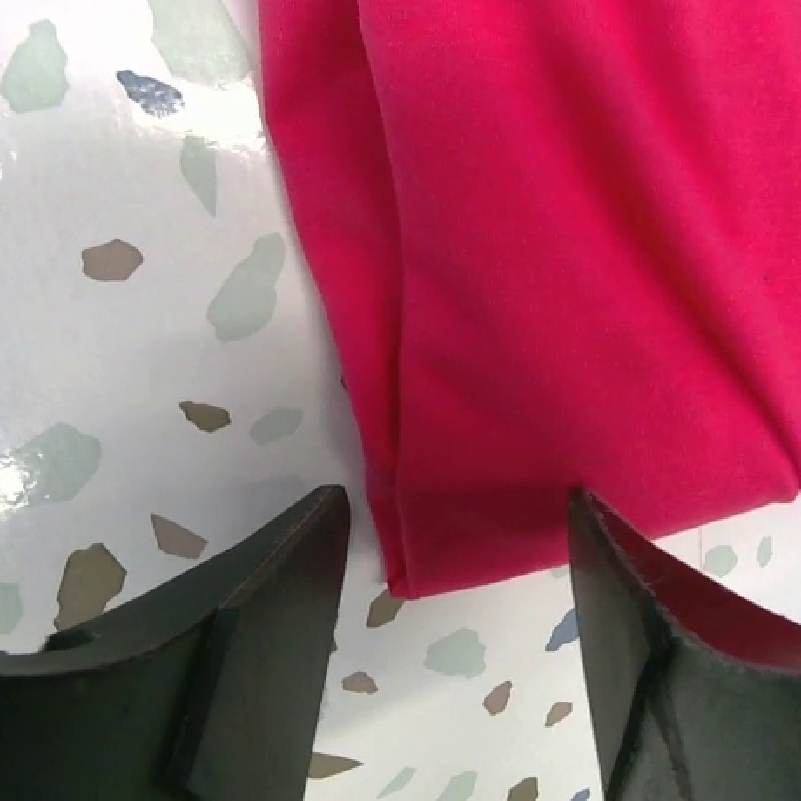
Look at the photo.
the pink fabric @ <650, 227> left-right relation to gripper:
right
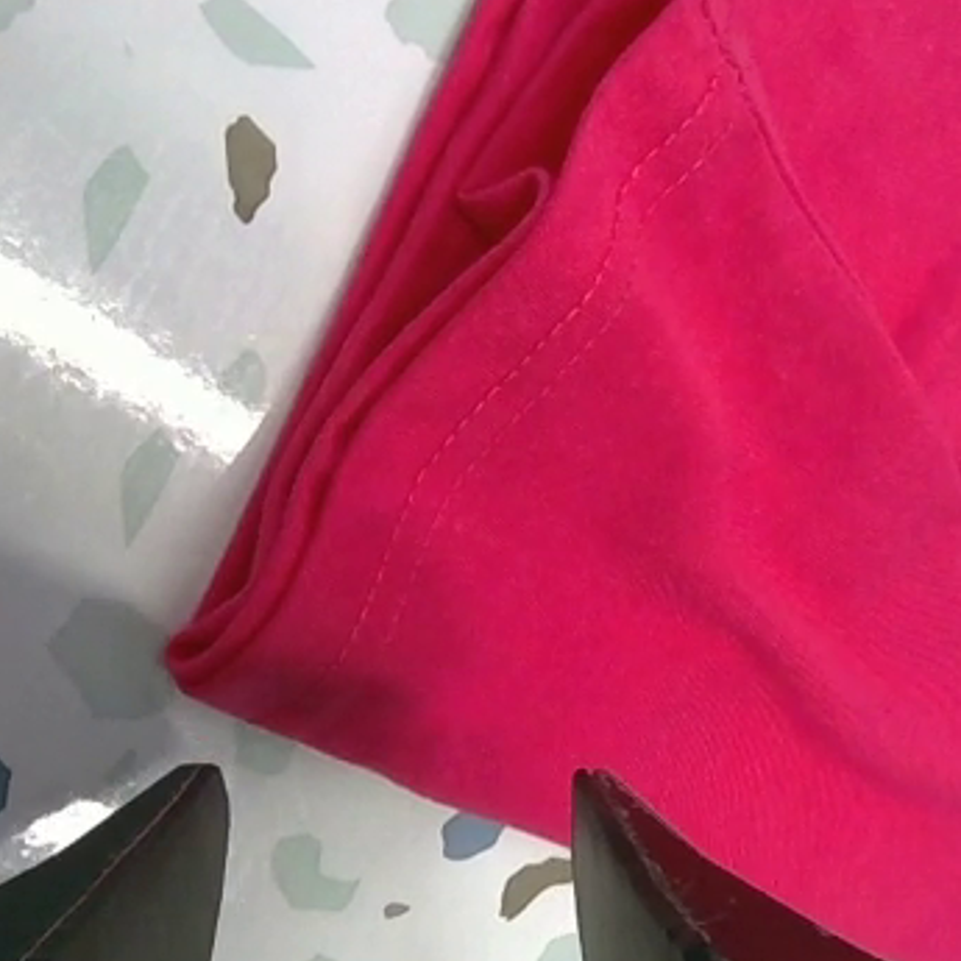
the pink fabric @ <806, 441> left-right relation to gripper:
right
